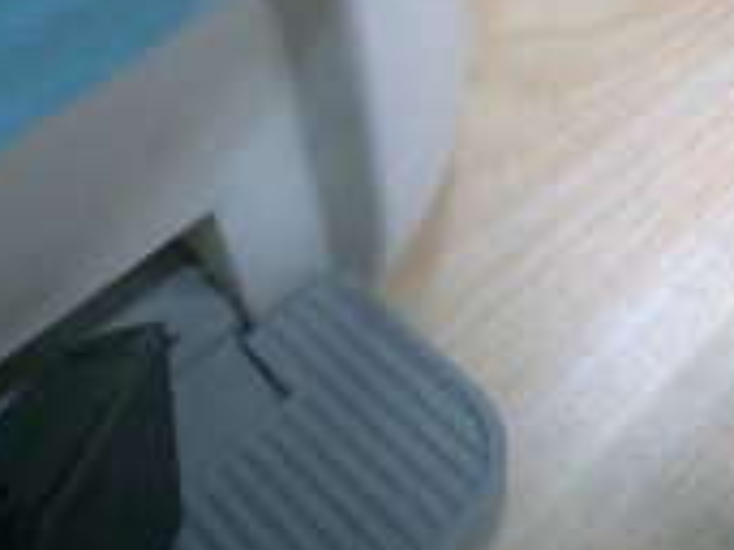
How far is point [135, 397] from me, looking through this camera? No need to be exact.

8 cm

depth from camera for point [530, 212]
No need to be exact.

14 cm

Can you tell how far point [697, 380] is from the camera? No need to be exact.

12 cm

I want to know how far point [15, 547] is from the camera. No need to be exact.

6 cm

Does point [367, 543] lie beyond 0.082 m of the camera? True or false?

true

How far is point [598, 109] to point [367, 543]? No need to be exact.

8 cm

